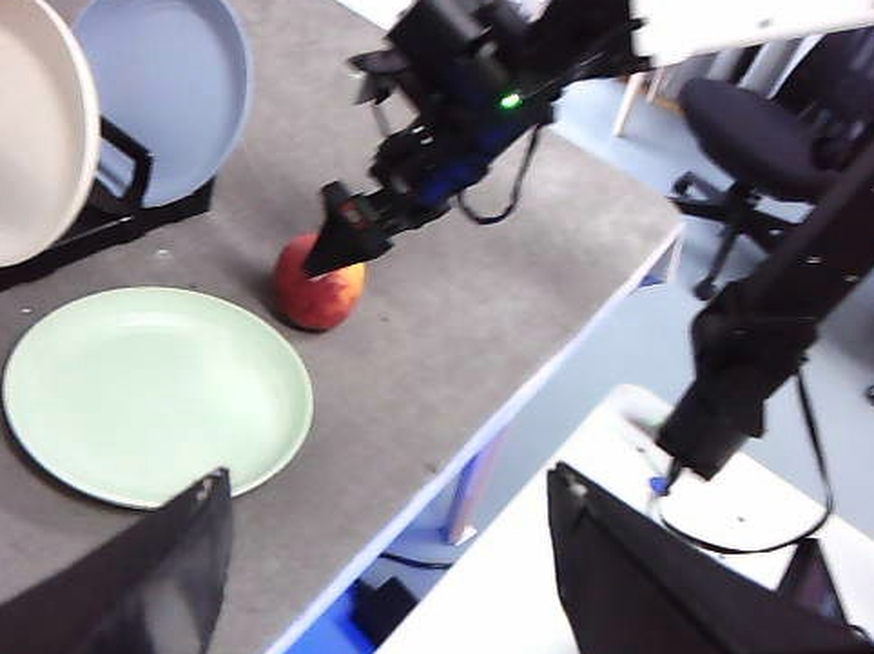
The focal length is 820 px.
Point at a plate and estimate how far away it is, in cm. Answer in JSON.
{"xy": [142, 388], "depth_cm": 57.5}
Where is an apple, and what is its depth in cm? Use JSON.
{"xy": [314, 303], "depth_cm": 64.9}
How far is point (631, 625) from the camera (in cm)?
9.9
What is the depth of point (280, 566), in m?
0.512
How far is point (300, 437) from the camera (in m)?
0.565
